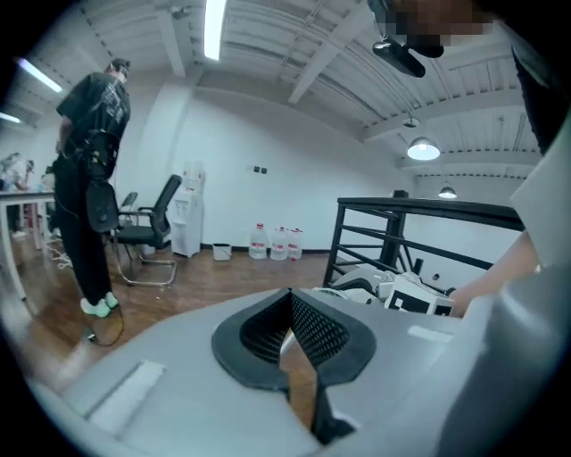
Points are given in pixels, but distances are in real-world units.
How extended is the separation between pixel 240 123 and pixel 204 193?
3.367ft

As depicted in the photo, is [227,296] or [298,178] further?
[298,178]

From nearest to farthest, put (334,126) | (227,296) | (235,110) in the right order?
1. (227,296)
2. (235,110)
3. (334,126)

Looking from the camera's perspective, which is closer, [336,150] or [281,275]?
[281,275]

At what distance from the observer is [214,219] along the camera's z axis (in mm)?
1567

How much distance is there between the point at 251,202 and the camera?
1703mm

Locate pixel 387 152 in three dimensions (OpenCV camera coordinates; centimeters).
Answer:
(224.2, -169.0, 239.6)

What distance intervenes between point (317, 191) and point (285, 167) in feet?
2.00

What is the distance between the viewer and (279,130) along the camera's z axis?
5.447ft

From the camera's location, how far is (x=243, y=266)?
1411 millimetres

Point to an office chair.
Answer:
[153, 218]

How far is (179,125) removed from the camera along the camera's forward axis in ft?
3.76

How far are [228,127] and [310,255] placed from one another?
2.21m

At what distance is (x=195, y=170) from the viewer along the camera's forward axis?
1.26m

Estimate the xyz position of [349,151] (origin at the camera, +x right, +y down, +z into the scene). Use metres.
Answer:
(1.087, -1.349, 2.090)

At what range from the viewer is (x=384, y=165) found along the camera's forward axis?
243.3cm

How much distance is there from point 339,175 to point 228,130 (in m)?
1.79

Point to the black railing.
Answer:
[419, 207]

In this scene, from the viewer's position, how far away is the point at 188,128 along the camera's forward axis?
123.1 cm
